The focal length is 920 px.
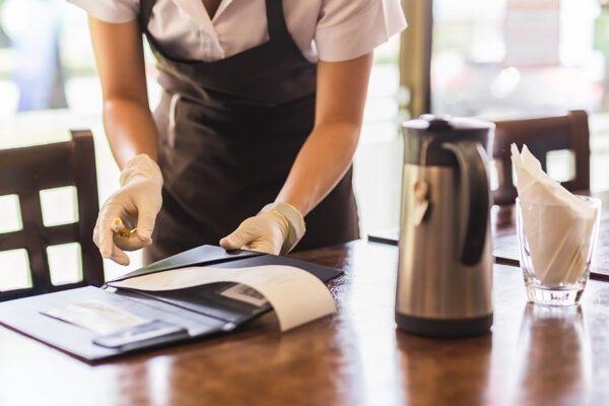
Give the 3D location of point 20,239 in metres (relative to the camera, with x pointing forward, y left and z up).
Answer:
(1.48, 0.45, -0.06)

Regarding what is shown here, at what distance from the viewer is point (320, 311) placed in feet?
3.57

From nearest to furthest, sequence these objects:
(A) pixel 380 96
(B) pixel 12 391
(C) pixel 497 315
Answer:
(B) pixel 12 391 → (C) pixel 497 315 → (A) pixel 380 96

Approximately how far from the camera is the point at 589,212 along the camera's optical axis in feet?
3.73

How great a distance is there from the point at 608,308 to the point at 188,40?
3.27ft

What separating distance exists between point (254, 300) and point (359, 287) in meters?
0.20

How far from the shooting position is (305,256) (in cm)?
146

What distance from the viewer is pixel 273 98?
1878 millimetres

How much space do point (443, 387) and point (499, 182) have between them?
1.23m

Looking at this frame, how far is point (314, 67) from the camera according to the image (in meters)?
1.90

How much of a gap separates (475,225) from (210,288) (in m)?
0.35

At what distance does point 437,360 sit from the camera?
0.96 m

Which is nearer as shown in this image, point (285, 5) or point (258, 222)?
point (258, 222)

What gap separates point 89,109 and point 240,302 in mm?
2440

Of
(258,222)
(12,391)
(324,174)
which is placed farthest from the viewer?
(324,174)

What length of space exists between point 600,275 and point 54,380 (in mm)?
795

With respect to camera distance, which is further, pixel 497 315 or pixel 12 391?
pixel 497 315

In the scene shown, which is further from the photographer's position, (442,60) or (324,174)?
(442,60)

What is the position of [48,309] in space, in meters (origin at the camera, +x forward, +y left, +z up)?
(1.12, 0.31, -0.13)

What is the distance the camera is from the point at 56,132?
10.7ft

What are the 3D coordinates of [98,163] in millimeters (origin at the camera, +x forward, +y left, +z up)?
(3445, 768, 146)

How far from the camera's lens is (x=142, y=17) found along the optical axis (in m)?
1.81

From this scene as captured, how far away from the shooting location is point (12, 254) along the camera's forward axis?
3.31m
